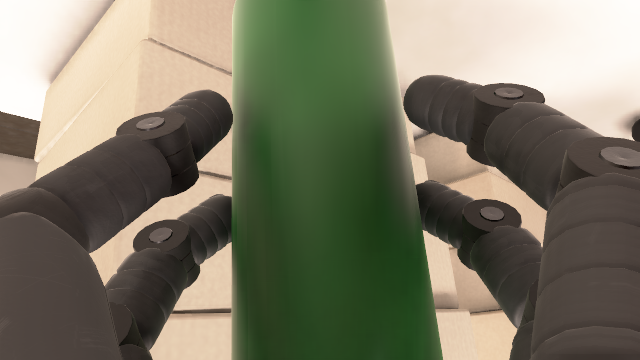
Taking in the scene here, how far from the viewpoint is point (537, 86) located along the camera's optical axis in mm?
827

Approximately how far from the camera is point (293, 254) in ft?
0.345

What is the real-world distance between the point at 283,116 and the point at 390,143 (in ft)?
0.103

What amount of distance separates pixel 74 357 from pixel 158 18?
0.450 metres

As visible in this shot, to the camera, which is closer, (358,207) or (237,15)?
(358,207)

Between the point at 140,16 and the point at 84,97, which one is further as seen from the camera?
the point at 84,97

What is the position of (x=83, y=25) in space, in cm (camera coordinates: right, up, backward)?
(-32.5, 21.3, -59.0)

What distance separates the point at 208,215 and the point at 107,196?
50mm

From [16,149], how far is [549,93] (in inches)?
116.58

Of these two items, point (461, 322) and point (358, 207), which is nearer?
point (358, 207)

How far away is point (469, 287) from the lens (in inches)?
32.35

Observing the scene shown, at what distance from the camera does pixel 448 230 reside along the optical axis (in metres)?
0.130

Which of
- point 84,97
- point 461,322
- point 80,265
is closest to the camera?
point 80,265

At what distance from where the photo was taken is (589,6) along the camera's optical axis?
2.062ft

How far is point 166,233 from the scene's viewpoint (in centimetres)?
12.6

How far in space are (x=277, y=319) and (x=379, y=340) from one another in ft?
0.080

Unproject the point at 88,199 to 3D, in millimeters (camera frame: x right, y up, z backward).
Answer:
(-44, -4, -82)

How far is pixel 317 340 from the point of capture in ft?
0.319

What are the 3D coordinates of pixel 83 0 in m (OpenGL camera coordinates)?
(-0.303, 0.230, -0.549)

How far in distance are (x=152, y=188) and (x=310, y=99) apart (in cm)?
4.9

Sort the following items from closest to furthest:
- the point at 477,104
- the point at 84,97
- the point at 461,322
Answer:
the point at 477,104 < the point at 84,97 < the point at 461,322

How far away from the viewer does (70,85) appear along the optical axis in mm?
597

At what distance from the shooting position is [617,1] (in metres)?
0.623
